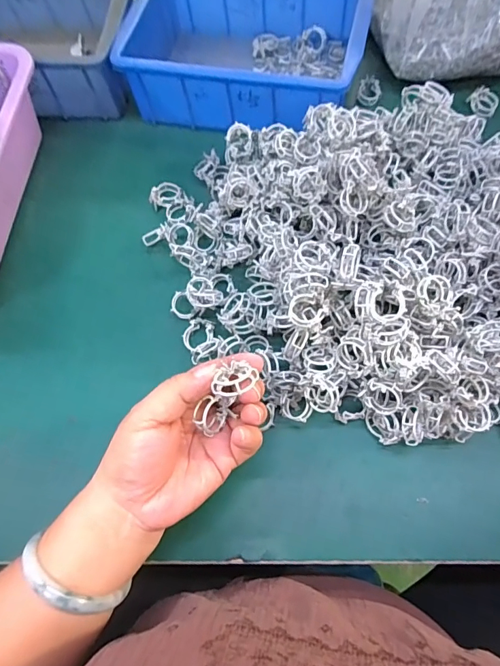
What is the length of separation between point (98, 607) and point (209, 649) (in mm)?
85

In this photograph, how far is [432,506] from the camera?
29.2cm

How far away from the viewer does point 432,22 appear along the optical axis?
1.468 ft

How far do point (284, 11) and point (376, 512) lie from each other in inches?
21.64

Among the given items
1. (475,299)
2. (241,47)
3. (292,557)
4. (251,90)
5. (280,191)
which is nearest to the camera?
(292,557)

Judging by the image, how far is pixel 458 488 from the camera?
296mm

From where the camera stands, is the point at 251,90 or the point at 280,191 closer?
the point at 280,191

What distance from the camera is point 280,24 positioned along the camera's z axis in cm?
52.0

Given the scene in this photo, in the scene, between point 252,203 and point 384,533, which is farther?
point 252,203

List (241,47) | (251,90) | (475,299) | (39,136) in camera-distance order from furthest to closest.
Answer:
(241,47), (39,136), (251,90), (475,299)

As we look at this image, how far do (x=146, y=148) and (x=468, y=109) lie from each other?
0.359 m

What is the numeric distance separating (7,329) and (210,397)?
0.797 feet

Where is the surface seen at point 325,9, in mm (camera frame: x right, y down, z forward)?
(87, -363, 493)

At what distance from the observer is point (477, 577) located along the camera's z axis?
42.6cm

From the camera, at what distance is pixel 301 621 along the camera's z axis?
0.718ft

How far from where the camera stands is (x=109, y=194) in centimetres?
45.8

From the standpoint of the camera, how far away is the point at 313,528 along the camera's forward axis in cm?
29.1

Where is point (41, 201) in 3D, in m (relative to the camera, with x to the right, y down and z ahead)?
(-0.219, -0.136, 0.461)

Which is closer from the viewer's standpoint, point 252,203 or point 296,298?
point 296,298

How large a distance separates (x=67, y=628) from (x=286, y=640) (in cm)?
13.3

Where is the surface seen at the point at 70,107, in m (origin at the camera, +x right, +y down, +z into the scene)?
(-0.201, -0.253, 0.501)

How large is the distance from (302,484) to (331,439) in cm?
4.3

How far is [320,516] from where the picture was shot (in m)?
0.294
